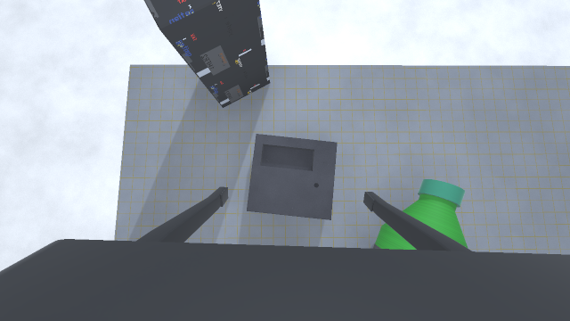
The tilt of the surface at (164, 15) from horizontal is 0°.
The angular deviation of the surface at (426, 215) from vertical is 36°.
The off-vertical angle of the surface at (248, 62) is 0°.
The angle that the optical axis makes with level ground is 84°.
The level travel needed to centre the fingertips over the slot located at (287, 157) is 3.3 cm.
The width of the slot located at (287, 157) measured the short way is 2.0 cm.
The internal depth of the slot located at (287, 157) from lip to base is 1.0 cm.
